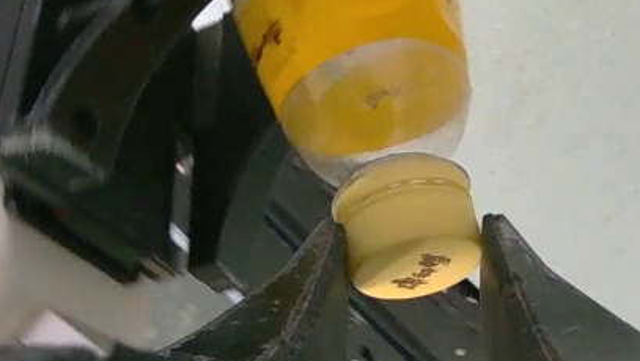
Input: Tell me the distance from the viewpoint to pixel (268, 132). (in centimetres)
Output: 21.2 cm.
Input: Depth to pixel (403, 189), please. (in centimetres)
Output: Estimated at 13.6 cm.
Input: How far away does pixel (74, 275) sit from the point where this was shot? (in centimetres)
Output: It's roughly 18.0 cm from the lens.
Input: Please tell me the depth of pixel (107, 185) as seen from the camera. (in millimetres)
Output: I'd estimate 180 mm.
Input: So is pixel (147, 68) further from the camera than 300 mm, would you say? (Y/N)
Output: N
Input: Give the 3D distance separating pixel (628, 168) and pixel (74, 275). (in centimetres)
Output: About 25.8 cm, straight-line.
